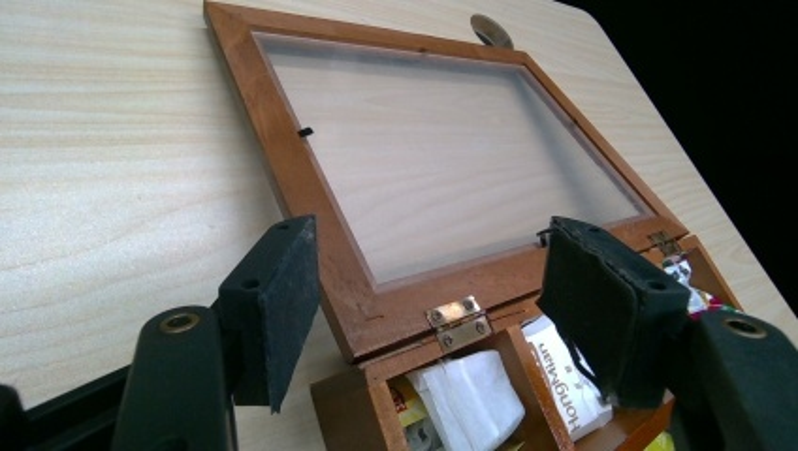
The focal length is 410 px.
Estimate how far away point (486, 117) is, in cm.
30.1
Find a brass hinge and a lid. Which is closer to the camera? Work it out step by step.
Brass hinge: at (458, 320), depth ≈ 14.7 cm
Lid: at (430, 145), depth ≈ 26.0 cm
Depths: 14.7 < 26.0
Closer to the camera: brass hinge
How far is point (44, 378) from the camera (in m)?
0.124
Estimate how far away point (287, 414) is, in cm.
15.2
